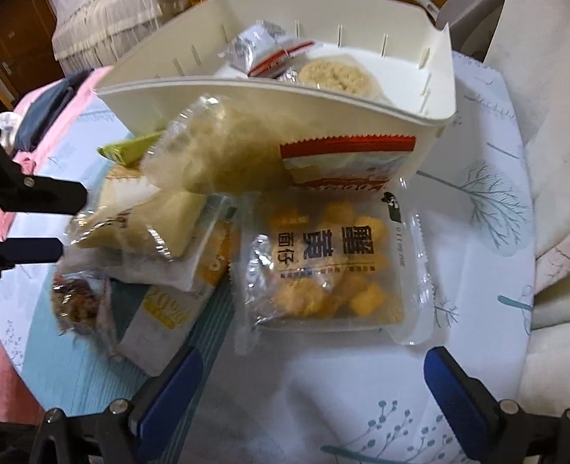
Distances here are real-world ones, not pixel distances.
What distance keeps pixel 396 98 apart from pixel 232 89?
0.191m

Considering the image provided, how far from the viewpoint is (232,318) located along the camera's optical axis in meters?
0.181

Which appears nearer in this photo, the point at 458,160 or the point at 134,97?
the point at 134,97

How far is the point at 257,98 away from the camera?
16.3 cm

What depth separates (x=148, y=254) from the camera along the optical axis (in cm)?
15.2

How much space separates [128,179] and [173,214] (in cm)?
7.8

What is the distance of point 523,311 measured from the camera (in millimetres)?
152

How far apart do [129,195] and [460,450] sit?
30.9 centimetres

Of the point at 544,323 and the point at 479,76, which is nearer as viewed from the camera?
the point at 544,323

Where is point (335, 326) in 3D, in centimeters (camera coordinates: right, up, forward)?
(2.8, -5.3, 14.5)

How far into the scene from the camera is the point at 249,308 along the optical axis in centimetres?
15.3

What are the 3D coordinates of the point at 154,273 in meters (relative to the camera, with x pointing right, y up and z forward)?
(-0.079, -0.023, 0.150)

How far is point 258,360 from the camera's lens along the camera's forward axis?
167 mm

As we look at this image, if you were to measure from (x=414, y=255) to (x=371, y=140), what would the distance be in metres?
0.074

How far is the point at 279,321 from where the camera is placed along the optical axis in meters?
0.148

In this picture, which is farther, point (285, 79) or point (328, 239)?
point (285, 79)

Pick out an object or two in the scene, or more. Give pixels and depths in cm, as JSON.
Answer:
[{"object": "leaf-printed tablecloth", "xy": [467, 239], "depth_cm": 18.6}, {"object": "round pale rice cake", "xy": [335, 74], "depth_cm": 23.7}, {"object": "puffed rice pack", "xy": [222, 150], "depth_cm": 12.4}, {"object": "white-and-yellow sachet", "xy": [164, 319], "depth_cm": 16.6}, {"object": "white bin", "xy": [267, 96], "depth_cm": 15.8}]

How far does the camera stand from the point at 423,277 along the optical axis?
158 millimetres
